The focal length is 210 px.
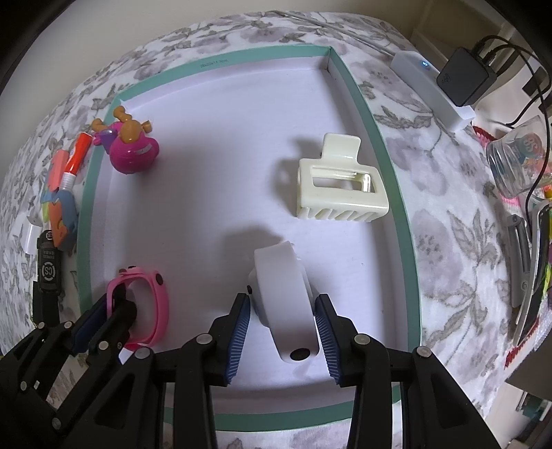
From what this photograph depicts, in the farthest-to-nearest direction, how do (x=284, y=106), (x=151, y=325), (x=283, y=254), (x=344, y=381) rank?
1. (x=284, y=106)
2. (x=151, y=325)
3. (x=283, y=254)
4. (x=344, y=381)

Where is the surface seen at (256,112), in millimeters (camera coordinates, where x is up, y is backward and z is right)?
(107, -151, -20)

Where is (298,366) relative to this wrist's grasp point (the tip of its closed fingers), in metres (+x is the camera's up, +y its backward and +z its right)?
(-0.044, 0.007, 0.011)

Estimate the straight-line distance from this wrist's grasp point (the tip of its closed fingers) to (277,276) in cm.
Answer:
4.8

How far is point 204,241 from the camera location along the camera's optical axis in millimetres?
135

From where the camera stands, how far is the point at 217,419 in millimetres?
99

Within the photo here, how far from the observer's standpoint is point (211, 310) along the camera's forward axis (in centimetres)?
12.8

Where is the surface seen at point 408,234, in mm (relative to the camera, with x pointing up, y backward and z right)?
(5, -107, 74)

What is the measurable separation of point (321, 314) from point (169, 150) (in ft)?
0.546

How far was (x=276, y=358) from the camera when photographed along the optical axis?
0.404 ft

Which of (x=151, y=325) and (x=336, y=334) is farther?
(x=151, y=325)

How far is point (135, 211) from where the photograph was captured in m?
0.140

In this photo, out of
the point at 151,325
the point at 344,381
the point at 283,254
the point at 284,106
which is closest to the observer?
the point at 344,381

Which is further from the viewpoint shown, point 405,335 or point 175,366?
point 405,335

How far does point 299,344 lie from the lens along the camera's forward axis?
8.5cm

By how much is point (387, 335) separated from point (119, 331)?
178mm

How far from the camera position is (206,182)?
5.58 inches

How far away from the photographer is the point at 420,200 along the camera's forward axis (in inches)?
5.51

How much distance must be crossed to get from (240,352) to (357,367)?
0.172ft

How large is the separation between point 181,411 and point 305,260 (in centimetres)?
10.7

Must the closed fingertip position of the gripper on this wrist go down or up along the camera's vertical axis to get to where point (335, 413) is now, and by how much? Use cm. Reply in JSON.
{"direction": "down", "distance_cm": 6.7}

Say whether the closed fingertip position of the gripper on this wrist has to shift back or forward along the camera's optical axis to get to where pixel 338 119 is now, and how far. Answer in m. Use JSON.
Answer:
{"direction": "forward", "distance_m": 0.020}

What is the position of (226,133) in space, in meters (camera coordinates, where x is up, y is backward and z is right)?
(0.086, -0.148, -0.042)

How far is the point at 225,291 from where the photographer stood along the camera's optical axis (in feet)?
0.426

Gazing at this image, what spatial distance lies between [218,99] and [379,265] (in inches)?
7.55

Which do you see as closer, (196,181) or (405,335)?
(405,335)

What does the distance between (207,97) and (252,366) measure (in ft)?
0.741
